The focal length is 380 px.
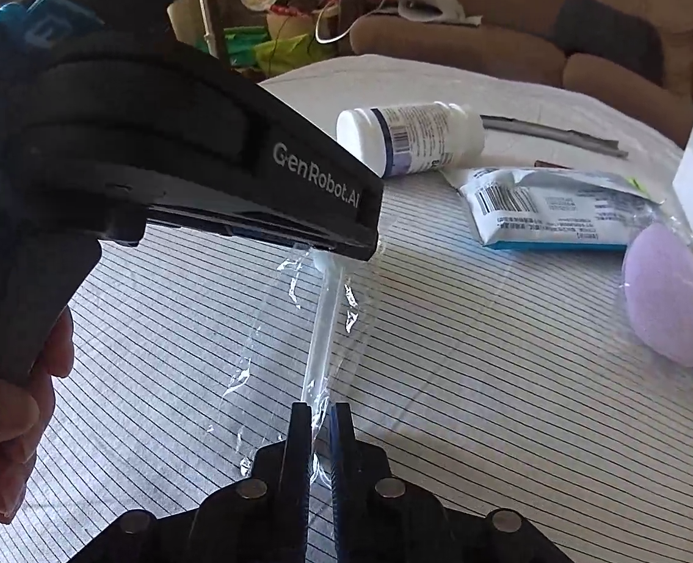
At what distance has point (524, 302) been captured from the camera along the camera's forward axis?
16.4cm

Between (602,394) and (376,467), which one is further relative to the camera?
(602,394)

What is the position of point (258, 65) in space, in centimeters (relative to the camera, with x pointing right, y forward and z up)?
(-30.4, 120.3, 80.9)

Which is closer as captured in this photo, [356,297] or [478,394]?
[478,394]

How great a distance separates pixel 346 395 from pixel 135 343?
9.9 centimetres

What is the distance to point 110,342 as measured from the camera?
0.494 feet

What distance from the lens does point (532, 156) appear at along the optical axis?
0.901ft

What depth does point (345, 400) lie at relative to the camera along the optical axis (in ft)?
0.434

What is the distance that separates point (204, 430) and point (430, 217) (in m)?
0.160

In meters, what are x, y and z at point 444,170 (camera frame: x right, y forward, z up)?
(0.064, 0.233, 0.073)

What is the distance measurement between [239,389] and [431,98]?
355mm

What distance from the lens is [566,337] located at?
0.488 feet

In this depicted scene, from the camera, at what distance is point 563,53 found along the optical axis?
0.850 m

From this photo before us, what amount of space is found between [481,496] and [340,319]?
0.090 metres

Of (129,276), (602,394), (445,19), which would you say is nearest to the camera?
(602,394)

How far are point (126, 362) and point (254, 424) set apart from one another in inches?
2.70

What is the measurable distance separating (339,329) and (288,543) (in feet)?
0.321

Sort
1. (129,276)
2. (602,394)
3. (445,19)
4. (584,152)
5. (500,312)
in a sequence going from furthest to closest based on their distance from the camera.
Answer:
1. (445,19)
2. (584,152)
3. (129,276)
4. (500,312)
5. (602,394)

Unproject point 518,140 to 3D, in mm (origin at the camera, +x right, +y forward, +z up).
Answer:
(154, 296, 128)

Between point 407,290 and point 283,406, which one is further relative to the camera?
point 407,290

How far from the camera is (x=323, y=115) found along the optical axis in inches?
12.81

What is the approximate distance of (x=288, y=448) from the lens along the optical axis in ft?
0.299

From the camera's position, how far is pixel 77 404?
0.126 metres
